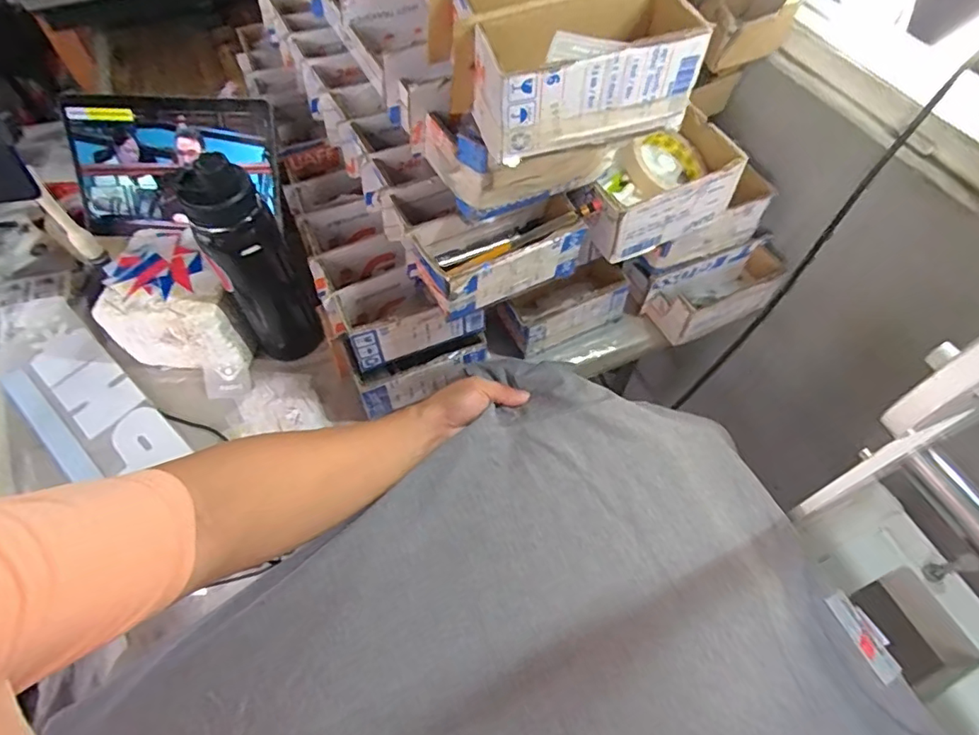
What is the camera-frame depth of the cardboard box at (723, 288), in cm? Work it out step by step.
Opposite edges: (653, 326), (786, 264)
Physical size across the line of sight ≈ 19.5 cm
Size in pixels = √((786 - 653)² + (326 - 264)²) = 147 px
Focal length ≈ 540 px
Distance = focal length · physical size / size in pixels = 540 · 19.5 / 147 = 71.6 cm
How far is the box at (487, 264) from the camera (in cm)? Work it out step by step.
Opposite edges: (420, 279), (586, 223)
Physical size across the line of sight ≈ 17.7 cm
Size in pixels = √((586 - 420)² + (279 - 223)²) = 175 px
Distance = focal length · physical size / size in pixels = 540 · 17.7 / 175 = 54.6 cm
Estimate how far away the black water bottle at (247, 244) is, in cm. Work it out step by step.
Opposite edges: (194, 160), (311, 353)
Physical size across the line of sight ≈ 25.4 cm
Size in pixels = √((311 - 194)² + (353 - 160)²) = 226 px
Distance = focal length · physical size / size in pixels = 540 · 25.4 / 226 = 60.7 cm
